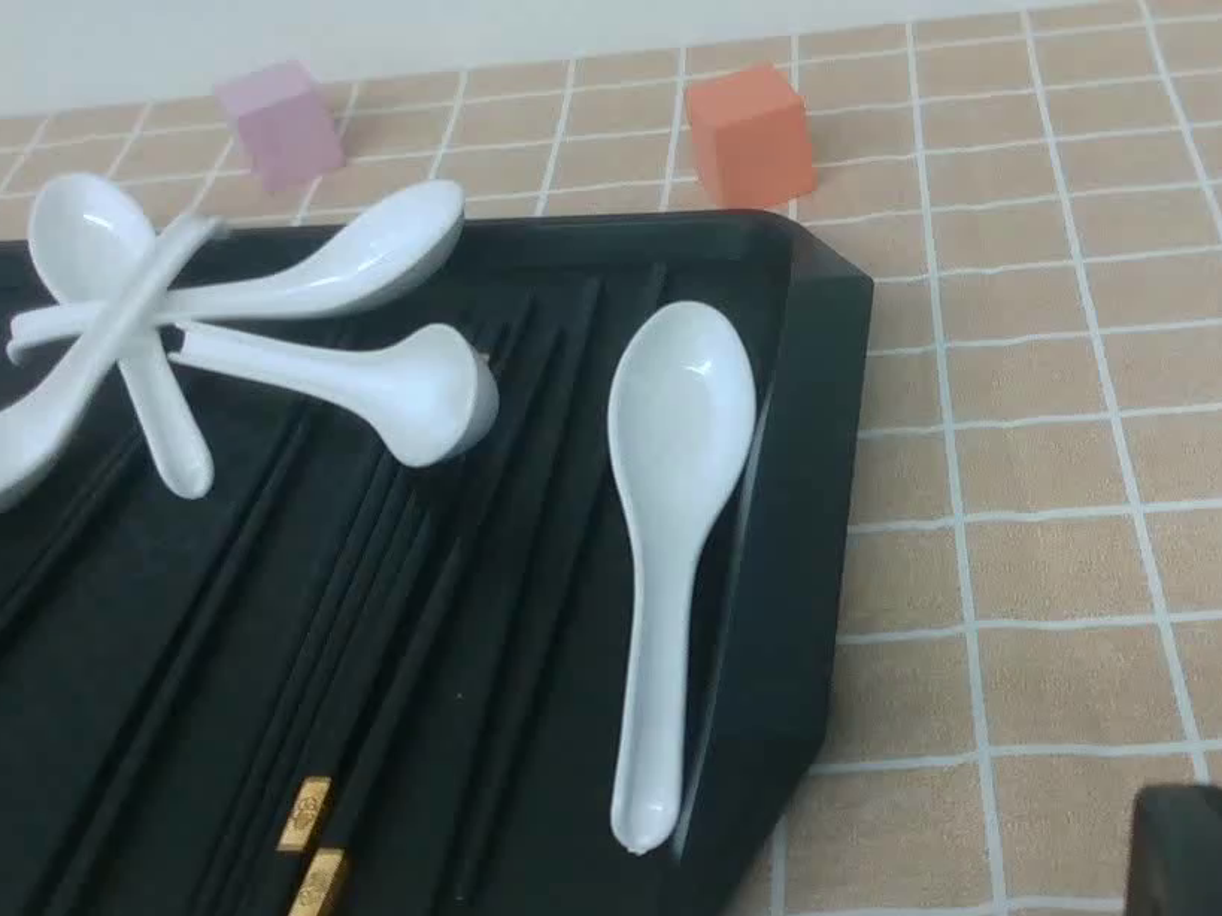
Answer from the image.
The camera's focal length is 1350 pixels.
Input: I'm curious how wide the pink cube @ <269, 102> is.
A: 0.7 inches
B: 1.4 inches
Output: B
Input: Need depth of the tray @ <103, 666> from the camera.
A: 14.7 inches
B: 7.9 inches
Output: A
